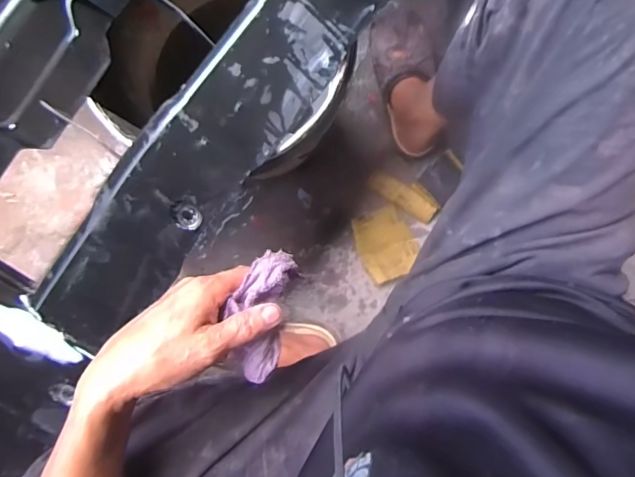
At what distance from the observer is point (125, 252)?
1.593 feet

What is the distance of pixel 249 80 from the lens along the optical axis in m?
0.463

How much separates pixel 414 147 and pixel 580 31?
40.7 cm

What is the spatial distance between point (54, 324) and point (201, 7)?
1.664 feet

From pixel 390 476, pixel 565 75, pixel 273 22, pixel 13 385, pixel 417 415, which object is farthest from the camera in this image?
pixel 13 385

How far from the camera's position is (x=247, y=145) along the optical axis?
0.477 meters

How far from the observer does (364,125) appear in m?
0.824

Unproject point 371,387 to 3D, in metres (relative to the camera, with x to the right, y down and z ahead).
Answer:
(0.049, 0.134, 0.408)

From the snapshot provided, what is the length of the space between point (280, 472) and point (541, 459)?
1.005 ft

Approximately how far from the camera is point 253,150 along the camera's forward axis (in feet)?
1.574

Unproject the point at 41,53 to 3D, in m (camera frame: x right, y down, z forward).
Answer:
(-0.275, -0.184, 0.454)

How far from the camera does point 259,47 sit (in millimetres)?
458

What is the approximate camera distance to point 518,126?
429 mm

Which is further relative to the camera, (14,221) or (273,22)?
(14,221)

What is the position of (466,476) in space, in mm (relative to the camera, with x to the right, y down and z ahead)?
(77, 123, 235)

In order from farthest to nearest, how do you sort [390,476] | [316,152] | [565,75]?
1. [316,152]
2. [565,75]
3. [390,476]

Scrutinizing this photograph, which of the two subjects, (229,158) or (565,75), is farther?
(229,158)

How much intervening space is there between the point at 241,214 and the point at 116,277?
381mm

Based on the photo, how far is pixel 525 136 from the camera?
1.407 feet

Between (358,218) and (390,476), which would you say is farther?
(358,218)

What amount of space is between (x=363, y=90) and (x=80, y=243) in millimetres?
565

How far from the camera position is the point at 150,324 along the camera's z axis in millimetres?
342

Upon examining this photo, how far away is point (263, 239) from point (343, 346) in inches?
13.92
